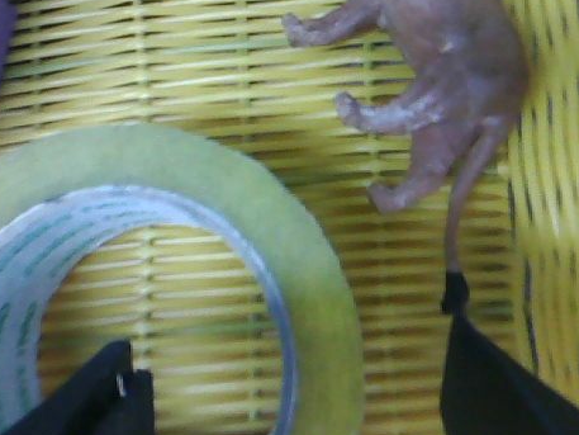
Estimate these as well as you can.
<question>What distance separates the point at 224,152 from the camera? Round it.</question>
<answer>14 cm</answer>
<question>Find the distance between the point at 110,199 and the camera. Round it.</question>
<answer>15 cm</answer>
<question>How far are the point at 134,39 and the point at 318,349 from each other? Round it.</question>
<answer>12 cm</answer>
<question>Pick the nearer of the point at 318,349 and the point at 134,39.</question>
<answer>the point at 318,349</answer>
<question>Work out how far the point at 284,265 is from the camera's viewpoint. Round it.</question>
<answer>14 cm</answer>
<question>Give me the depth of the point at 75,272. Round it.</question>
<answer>19 cm</answer>
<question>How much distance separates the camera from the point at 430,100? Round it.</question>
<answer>16 cm</answer>
